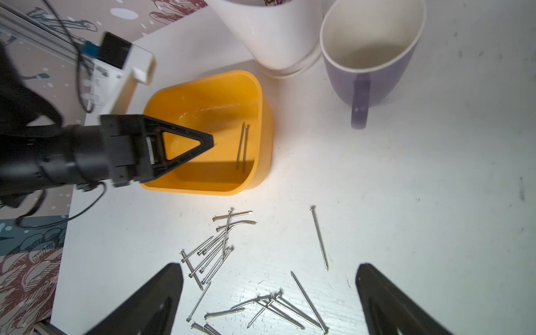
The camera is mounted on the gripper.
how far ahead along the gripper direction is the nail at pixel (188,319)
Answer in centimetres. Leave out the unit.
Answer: 10.9
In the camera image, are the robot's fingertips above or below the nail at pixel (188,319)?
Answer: above
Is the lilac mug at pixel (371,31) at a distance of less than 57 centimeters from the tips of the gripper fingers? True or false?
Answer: true
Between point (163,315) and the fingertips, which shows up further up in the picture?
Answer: the fingertips
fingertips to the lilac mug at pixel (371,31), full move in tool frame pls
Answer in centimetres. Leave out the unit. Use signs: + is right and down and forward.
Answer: 11.3, -11.9, 18.8
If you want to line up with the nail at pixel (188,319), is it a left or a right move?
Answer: left
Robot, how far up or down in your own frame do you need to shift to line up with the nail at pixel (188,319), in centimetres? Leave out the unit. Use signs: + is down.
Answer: 26.4
